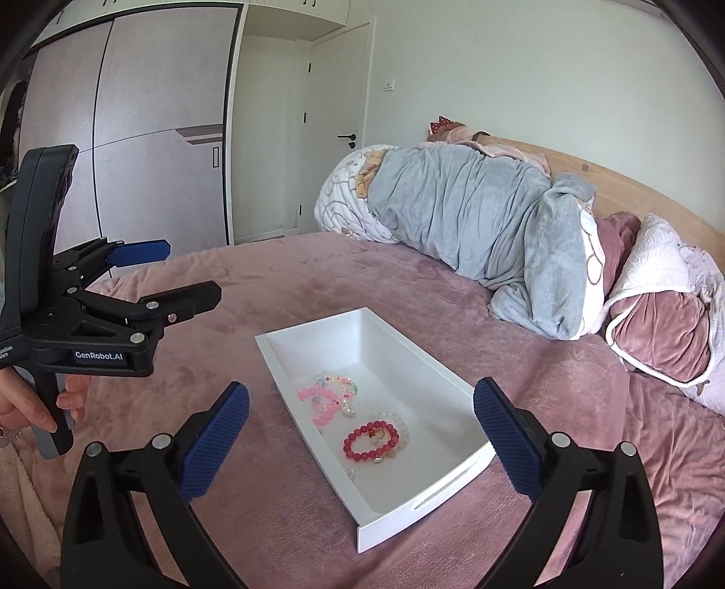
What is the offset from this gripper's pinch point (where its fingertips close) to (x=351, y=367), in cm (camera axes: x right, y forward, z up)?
(-2.0, 33.5, -7.6)

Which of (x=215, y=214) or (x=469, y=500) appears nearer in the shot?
(x=469, y=500)

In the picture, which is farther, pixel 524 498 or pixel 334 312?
pixel 334 312

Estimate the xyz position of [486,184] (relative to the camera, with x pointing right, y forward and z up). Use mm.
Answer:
(380, 739, 358)

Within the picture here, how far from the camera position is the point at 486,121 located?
1103 millimetres

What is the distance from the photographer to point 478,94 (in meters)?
1.07

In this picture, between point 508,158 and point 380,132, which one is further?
point 380,132

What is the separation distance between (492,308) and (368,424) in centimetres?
47.6

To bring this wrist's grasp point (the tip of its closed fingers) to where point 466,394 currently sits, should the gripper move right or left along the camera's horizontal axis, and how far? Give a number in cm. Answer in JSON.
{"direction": "right", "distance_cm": 11.2}

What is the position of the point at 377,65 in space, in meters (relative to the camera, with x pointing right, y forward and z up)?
(0.106, 1.445, 1.669)

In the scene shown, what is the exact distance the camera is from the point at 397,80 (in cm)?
139.2

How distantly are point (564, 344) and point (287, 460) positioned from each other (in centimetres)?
58.1

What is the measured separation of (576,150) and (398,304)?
1.11 meters

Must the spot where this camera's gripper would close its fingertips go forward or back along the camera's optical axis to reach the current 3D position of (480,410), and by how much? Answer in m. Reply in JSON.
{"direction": "back", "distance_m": 0.028}

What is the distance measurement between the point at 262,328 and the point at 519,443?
523mm

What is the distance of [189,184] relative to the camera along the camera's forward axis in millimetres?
1432

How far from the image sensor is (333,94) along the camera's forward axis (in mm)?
1844

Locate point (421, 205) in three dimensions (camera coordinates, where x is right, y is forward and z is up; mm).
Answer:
(190, 843, 308)

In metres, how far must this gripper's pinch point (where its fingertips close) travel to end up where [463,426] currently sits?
0.22

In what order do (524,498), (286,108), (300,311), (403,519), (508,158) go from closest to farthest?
(403,519), (524,498), (300,311), (508,158), (286,108)

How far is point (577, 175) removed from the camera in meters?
0.77

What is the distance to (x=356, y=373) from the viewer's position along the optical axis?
452 millimetres

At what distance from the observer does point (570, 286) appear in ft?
1.55

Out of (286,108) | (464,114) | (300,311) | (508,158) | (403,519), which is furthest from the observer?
(286,108)

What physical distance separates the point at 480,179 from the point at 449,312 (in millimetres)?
451

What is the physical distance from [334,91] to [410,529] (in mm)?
2582

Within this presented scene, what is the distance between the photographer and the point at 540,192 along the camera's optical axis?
2.108 feet
